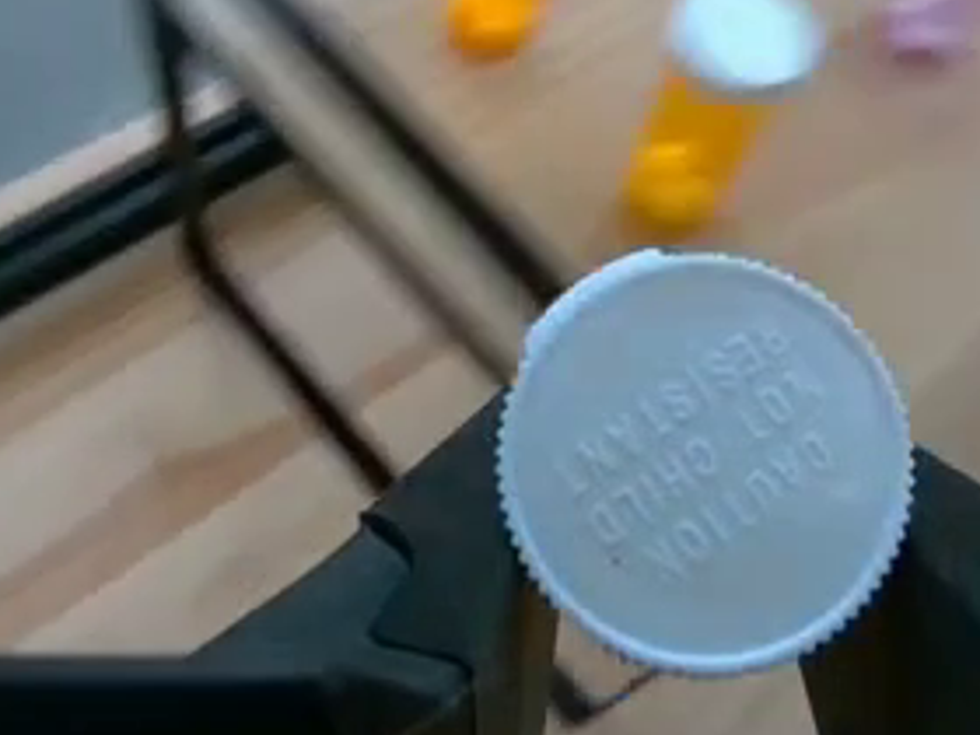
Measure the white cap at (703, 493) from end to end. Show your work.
Physical size ≈ 2.6 cm
Edges: (691, 673), (719, 258)
Apparent size = √((719 - 691)² + (673 - 258)²) = 416 px
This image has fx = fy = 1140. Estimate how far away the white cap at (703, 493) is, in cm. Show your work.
Distance from the camera = focal length · physical size / apparent size = 1140 · 2.6 / 416 = 7.1 cm
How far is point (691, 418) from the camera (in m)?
0.072
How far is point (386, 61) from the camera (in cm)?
27.4
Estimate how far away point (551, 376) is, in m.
0.073
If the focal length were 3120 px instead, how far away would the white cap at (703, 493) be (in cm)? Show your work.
Distance from the camera = focal length · physical size / apparent size = 3120 · 2.6 / 416 = 19.5 cm
